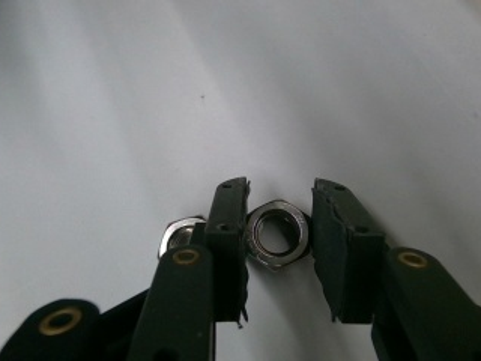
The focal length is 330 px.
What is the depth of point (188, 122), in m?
0.133
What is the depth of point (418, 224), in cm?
11.1
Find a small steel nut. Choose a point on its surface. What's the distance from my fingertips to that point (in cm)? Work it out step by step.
Where the fingertips would meet: pixel (273, 199), depth ≈ 11.2 cm
Small steel nut: pixel (277, 208), depth ≈ 9.2 cm
Forward = object depth - fingertip depth = 9.2 - 11.2 = -2.0 cm
Right of the fingertips ≈ 0.0 cm
Down from the fingertips ≈ 0.1 cm
Straight-line distance = √(forward² + right² + down²) = √((-2.0)² + 0.0² + 0.1²) = 2.0 cm
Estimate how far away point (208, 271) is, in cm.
6.4
